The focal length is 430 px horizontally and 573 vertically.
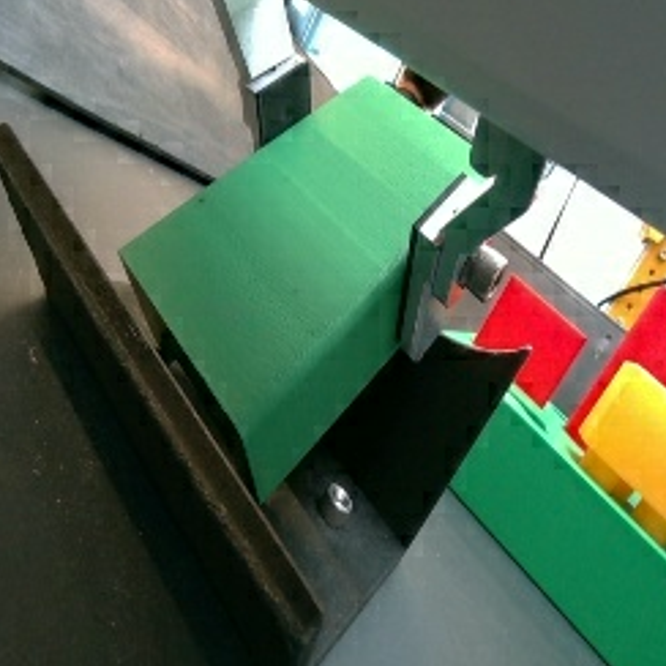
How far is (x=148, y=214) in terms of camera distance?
24.5 centimetres

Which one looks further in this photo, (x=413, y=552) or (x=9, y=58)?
(x=9, y=58)

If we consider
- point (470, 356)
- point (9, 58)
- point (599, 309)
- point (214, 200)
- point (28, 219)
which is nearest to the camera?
point (28, 219)

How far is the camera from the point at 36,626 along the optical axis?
0.074 m

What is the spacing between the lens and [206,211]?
0.388 feet

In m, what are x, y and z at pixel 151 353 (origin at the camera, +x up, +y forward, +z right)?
(-0.003, 0.079, -0.034)

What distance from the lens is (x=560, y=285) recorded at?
1.742 feet

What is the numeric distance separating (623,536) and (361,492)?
0.475ft

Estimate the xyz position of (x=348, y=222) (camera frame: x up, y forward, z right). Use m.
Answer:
(0.022, 0.115, 0.004)

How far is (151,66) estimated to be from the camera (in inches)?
13.34

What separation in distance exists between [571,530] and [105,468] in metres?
0.220

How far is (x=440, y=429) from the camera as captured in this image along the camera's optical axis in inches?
5.88

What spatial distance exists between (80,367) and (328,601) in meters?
0.088

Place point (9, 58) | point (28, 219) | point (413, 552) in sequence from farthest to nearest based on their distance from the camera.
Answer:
point (9, 58)
point (413, 552)
point (28, 219)

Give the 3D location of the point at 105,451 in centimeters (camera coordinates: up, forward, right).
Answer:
(-2.3, 11.0, -6.0)

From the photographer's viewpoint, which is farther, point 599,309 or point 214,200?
point 599,309

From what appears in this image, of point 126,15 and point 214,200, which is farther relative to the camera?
point 126,15

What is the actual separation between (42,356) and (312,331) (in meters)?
0.080

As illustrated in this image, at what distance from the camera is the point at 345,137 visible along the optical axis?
0.129 metres

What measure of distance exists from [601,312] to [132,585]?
561mm

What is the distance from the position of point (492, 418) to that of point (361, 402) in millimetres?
107

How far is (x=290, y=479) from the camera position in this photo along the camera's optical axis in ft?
0.455

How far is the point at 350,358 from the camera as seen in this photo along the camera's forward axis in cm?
11.1
